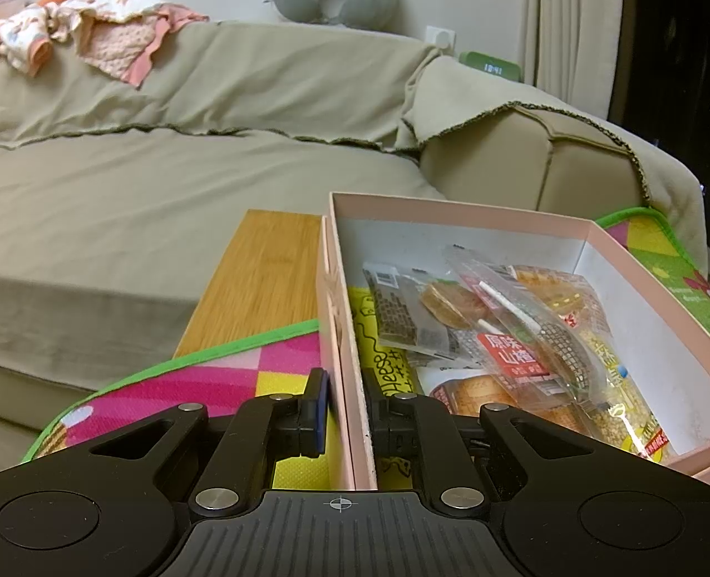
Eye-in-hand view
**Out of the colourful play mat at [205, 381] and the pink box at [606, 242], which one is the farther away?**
The more distant is the pink box.

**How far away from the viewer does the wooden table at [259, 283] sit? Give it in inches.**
Roughly 11.6 in.

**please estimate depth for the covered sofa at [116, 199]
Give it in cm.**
Roughly 51.7 cm from the viewpoint.

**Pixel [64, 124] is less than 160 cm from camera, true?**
Yes

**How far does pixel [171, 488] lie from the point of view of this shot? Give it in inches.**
Pixel [171, 488] sits about 2.6 in away.

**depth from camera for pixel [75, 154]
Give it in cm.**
67.0 cm, roughly.

